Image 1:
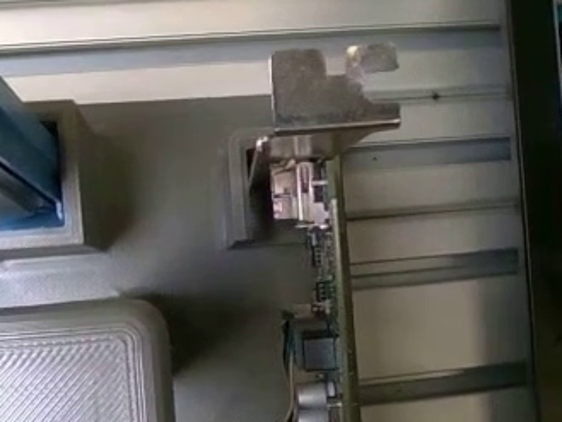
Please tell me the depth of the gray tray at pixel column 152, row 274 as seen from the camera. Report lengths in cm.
Approximately 21.4 cm
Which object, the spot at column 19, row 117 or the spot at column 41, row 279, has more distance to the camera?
The spot at column 41, row 279
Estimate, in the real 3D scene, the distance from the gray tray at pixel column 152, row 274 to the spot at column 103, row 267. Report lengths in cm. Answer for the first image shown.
Approximately 1.6 cm
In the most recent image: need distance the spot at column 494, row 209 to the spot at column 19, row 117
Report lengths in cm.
Approximately 16.1 cm
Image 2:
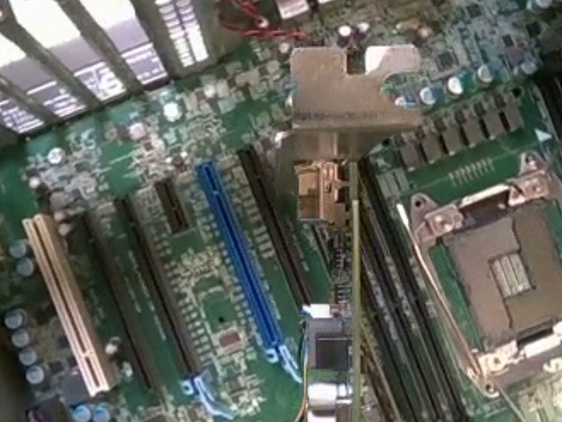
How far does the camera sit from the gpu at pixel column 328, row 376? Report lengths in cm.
Approximately 14.5 cm
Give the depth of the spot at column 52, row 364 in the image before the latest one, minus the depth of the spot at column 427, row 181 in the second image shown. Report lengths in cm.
-24.6 cm
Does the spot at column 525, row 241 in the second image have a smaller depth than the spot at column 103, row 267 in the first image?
No
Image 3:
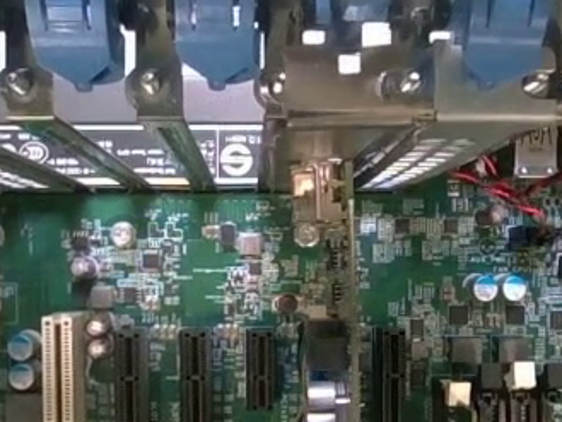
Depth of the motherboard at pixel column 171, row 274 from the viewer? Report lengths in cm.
Approximately 21.3 cm
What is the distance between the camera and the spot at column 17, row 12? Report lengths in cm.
Approximately 10.1 cm
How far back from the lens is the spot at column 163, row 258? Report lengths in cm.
Approximately 21.4 cm
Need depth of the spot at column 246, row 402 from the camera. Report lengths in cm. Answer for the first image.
Approximately 21.2 cm
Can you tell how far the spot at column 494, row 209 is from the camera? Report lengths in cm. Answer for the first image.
Approximately 23.5 cm
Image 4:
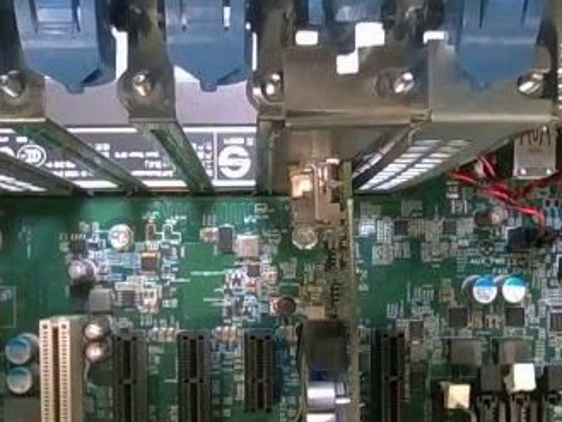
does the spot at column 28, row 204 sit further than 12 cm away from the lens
Yes
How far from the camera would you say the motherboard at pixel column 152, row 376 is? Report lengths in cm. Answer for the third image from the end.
Approximately 30.2 cm
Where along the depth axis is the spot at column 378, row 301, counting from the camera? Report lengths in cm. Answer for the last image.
Approximately 21.5 cm
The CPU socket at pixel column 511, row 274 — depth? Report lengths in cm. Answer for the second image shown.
Approximately 31.5 cm
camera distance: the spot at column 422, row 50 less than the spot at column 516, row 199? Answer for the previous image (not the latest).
Yes
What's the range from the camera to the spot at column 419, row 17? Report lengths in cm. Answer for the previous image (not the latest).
Approximately 10.5 cm
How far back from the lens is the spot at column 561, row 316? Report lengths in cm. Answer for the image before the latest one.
Approximately 21.7 cm
